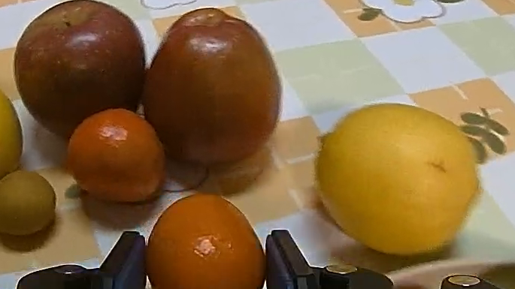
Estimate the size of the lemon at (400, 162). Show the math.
Physical size ≈ 5.2 cm
Endpoints: (361, 242), (427, 111)
Size in the image = sqrt((427 - 361)^2 + (242 - 111)^2) = 147 px
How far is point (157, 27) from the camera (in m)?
0.339
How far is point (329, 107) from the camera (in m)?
0.277
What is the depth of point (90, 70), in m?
0.232
